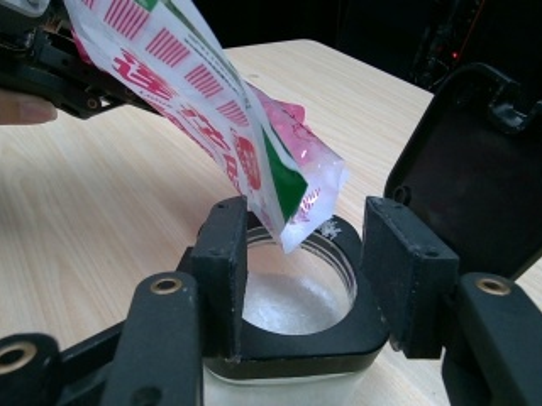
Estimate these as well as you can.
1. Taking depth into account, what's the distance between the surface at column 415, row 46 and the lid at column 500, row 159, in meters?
1.613 m
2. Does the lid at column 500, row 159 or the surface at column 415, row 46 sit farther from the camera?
the surface at column 415, row 46
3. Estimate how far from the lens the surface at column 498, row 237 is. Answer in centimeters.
11.1 cm
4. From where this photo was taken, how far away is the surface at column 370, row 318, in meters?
0.135 m
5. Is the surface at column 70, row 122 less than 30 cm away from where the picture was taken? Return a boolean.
false
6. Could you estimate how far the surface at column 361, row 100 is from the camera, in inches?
19.6 in
